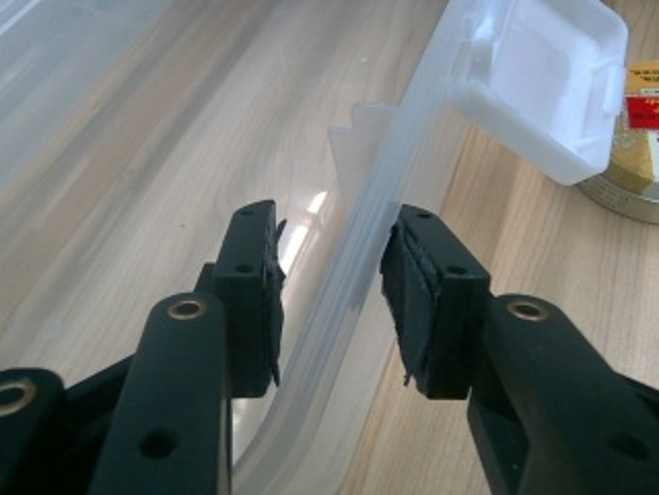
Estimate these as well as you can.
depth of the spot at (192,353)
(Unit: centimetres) 6.4 cm.
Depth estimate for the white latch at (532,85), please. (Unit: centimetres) 13.5 cm.
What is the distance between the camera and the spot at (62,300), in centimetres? 20.9 cm.
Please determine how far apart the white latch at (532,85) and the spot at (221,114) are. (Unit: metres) 0.180 m.
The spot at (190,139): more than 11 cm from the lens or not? Yes.
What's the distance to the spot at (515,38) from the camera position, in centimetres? 13.5 cm.
